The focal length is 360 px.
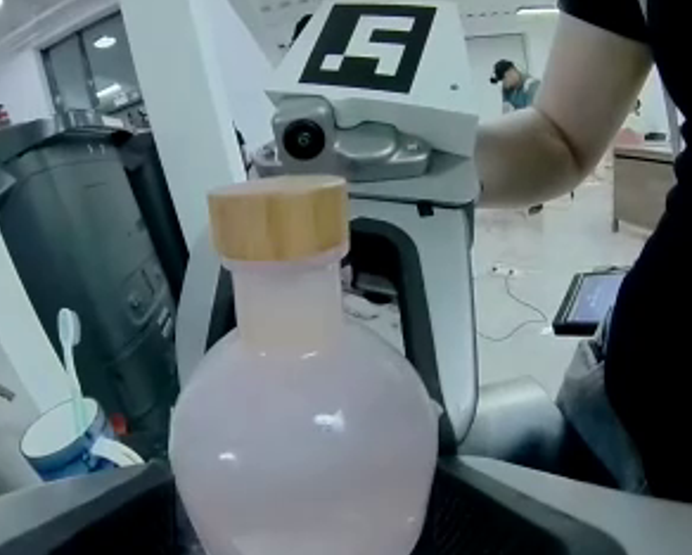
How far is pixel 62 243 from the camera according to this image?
0.67 meters

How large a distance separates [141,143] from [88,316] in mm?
832

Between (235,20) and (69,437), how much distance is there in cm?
413.0

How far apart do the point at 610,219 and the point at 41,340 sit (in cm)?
396.5

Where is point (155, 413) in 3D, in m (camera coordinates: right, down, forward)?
(-0.509, 0.372, 0.847)

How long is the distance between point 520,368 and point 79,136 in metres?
1.94

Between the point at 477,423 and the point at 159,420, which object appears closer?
the point at 477,423

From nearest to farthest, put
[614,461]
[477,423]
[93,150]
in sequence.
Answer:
[614,461] < [477,423] < [93,150]

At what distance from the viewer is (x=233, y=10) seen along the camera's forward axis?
9.880ft

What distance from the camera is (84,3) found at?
4436mm

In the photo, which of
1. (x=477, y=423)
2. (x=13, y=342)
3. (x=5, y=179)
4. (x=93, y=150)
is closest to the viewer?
(x=477, y=423)

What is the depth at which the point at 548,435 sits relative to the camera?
10.63 inches

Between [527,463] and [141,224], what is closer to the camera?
[527,463]

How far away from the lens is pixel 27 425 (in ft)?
1.58

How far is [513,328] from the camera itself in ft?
6.31

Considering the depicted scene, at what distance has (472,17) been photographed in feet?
15.87

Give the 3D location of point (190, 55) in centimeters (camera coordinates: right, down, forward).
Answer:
(-50.9, -75.8, 102.8)

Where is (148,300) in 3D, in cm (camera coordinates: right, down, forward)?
(-57.0, 6.5, 93.7)

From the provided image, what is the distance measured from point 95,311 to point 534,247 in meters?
2.95

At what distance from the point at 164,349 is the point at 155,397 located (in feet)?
0.49

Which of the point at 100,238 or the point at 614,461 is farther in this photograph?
the point at 100,238

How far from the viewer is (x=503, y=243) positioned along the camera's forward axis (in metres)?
2.96

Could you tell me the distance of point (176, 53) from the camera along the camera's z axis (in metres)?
1.02
